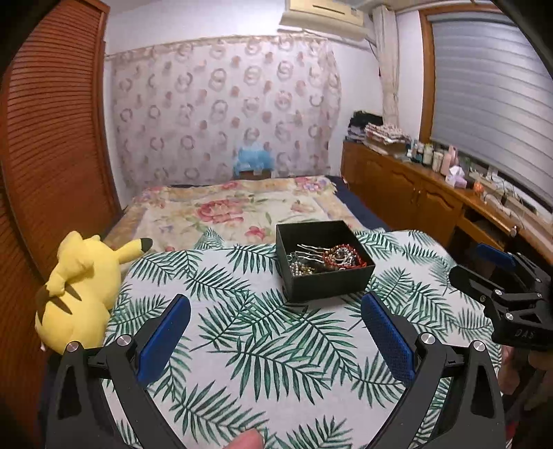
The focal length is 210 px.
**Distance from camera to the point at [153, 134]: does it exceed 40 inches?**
Yep

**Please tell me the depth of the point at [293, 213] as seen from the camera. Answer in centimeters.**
112.0

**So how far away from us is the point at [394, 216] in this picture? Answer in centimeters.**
154.4

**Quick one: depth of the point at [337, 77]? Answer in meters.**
1.691

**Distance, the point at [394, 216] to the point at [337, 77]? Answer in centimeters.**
152.3

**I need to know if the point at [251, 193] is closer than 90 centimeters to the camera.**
Nope

